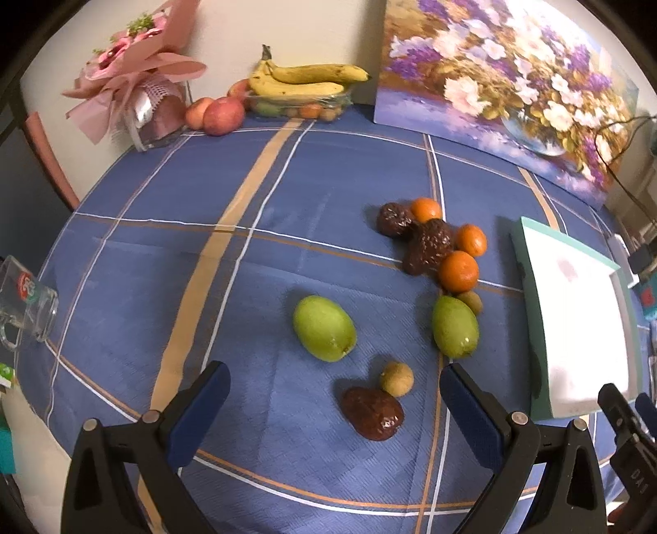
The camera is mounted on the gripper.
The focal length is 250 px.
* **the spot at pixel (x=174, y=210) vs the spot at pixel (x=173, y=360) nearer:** the spot at pixel (x=173, y=360)
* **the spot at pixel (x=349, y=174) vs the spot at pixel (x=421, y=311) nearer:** the spot at pixel (x=421, y=311)
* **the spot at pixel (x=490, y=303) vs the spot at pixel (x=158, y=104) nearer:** the spot at pixel (x=490, y=303)
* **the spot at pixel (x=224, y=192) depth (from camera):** 27.9 cm
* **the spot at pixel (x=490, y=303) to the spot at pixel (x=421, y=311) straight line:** 7.9 cm
